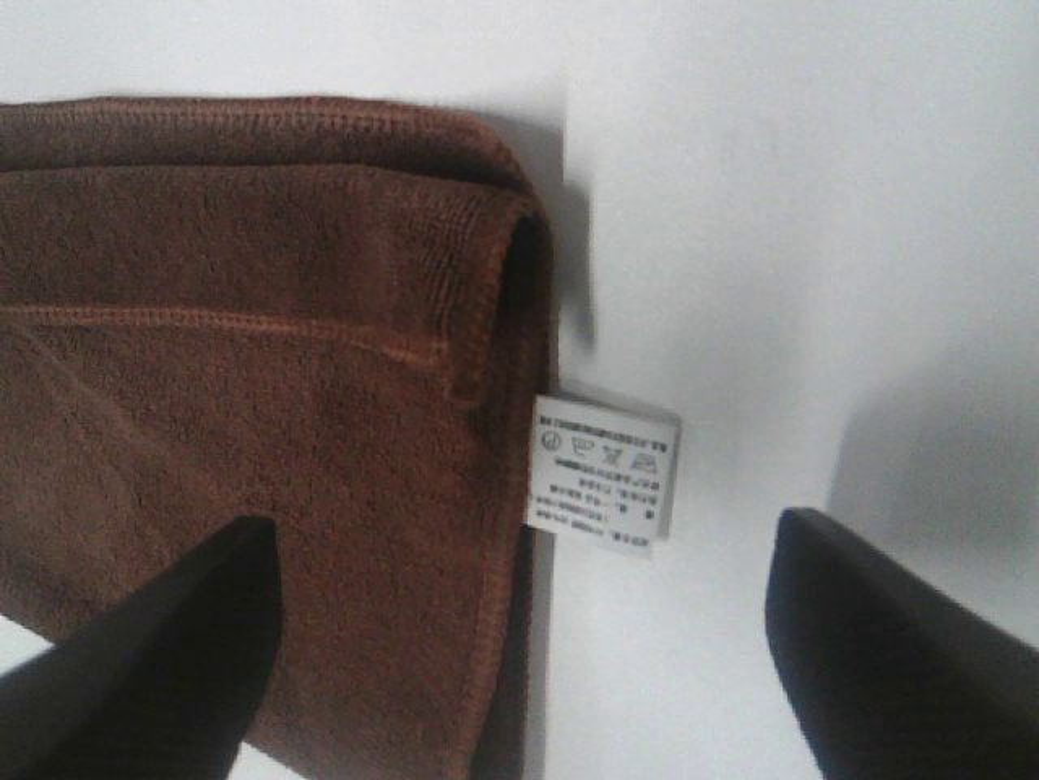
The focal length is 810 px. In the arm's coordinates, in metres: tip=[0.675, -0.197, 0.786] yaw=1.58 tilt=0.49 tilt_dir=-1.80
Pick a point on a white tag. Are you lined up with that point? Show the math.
White tag: pixel (601, 472)
Going straight down, the gripper lands at: (578, 514)
Error right in the picture ≈ 0.004 m
Error up in the picture ≈ 0.009 m
Picture right, in the arm's axes = (cos(yaw), sin(yaw)) = (cos(1.58), sin(1.58)) = (-0.009, 1.000)
Picture up, in the arm's axes = (-sin(yaw), cos(yaw)) = (-1.000, -0.009)
Move = error right · picture right + error up · picture up = 0.004 · (-0.009, 1.000) + 0.009 · (-1.000, -0.009) = (-0.009, 0.004) m
Target = tip + move = (0.675, -0.197) + (-0.009, 0.004) = (0.666, -0.193) m
Length of the move = √((-0.009)² + 0.004²) = 0.010 m
Lined up (within 0.02 m)? 0.010 < 0.02, so yes
